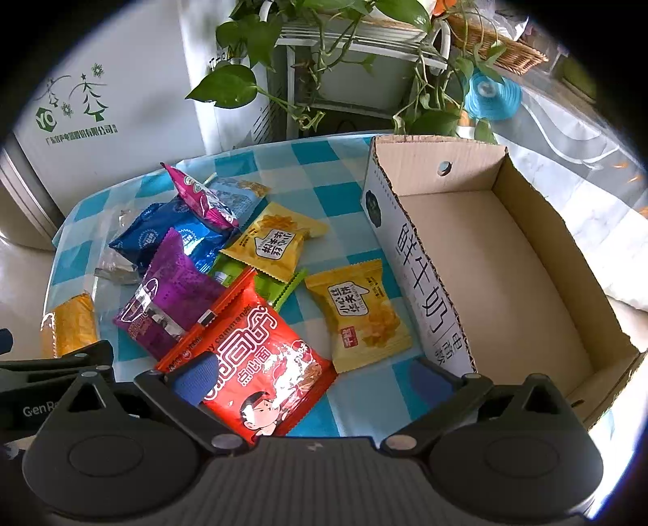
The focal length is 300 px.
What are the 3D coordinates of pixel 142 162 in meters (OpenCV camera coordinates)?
(-0.274, -0.183, 0.399)

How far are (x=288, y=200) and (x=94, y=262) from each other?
0.770ft

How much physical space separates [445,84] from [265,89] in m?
0.369

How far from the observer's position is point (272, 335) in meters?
0.189

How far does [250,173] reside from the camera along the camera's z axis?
0.361 meters

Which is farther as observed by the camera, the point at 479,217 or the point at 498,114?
the point at 498,114

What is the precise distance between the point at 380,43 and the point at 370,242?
0.244m

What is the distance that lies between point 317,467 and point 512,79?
519mm

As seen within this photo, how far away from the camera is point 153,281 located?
0.201 m

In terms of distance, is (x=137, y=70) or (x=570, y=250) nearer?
(x=570, y=250)

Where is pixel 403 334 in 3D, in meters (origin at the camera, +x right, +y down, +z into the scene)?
(0.071, 0.046, 0.232)

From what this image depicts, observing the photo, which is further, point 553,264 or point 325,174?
point 325,174

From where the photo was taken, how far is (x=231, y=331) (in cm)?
17.5

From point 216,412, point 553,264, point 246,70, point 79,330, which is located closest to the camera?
point 216,412

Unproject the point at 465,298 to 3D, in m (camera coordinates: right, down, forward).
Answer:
(0.139, 0.020, 0.252)

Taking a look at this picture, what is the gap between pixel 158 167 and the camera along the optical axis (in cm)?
40.6

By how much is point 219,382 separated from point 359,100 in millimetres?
593

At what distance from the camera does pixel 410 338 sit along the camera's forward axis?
0.233 meters

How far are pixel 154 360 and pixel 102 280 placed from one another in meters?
0.118

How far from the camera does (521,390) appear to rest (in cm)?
6.7

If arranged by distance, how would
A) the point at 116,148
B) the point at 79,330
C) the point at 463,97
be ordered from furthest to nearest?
1. the point at 116,148
2. the point at 463,97
3. the point at 79,330

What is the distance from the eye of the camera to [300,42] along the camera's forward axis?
0.866ft

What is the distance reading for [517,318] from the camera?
0.788ft
